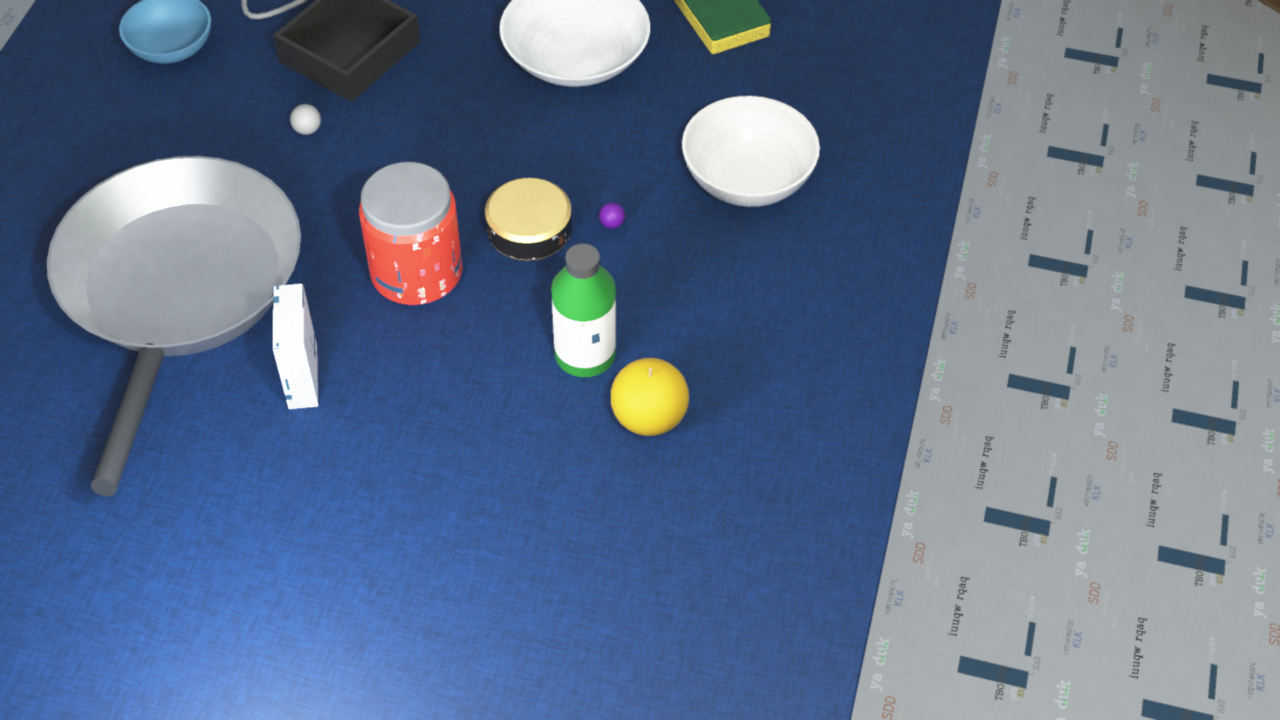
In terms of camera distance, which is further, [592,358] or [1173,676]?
[1173,676]

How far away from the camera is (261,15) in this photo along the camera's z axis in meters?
1.946

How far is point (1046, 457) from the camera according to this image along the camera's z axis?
8.413 ft

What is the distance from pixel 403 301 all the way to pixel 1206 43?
1909 mm

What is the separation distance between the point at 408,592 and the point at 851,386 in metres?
0.455

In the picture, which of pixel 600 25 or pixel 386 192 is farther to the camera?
pixel 600 25

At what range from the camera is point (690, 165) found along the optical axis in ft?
5.763

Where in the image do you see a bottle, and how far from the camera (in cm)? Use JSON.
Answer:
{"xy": [584, 314], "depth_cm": 158.5}

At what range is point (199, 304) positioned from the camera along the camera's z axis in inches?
67.11

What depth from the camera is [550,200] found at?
5.732 feet

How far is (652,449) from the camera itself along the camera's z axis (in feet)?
5.292

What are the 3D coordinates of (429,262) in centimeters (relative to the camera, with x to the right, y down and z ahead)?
(-19.8, -9.2, 166.2)

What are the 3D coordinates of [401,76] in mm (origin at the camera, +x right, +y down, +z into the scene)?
(-256, -305, 1899)

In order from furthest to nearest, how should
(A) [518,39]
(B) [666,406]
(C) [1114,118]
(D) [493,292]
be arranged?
1. (C) [1114,118]
2. (A) [518,39]
3. (D) [493,292]
4. (B) [666,406]

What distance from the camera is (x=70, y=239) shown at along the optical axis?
5.630 ft

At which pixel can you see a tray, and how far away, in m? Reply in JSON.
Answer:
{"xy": [347, 42], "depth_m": 1.925}

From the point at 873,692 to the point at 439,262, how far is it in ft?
3.245

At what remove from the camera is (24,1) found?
3126 mm

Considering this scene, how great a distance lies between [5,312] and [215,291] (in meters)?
0.201
